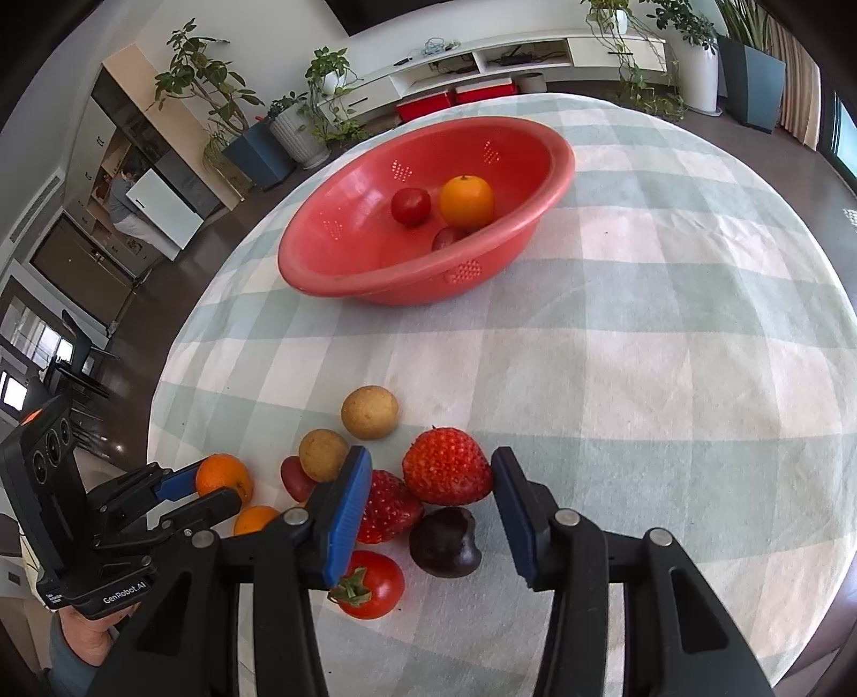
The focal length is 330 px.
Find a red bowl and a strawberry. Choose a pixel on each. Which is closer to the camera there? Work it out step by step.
Red bowl: pixel (343, 245), depth ≈ 23.4 cm
Strawberry: pixel (444, 465), depth ≈ 11.7 cm
Depths: 11.7 < 23.4
Closer: strawberry
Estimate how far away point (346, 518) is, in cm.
8.5
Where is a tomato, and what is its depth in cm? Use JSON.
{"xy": [370, 589], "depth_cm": 10.5}
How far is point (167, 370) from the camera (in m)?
0.314
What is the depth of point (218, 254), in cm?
190.3
